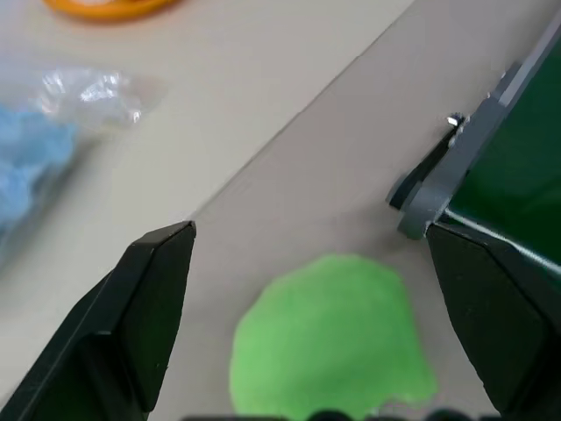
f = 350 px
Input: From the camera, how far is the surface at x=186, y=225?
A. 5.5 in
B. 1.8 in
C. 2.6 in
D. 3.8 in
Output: D.
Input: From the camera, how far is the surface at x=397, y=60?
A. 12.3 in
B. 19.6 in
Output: A.
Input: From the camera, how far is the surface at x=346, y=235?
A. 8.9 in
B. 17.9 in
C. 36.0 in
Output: A.
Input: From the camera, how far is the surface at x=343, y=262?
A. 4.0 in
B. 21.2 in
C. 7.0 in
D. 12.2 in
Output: C.
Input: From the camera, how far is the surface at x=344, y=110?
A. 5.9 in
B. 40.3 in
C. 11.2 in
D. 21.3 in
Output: C.
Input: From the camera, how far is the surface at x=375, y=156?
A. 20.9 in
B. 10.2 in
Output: B.
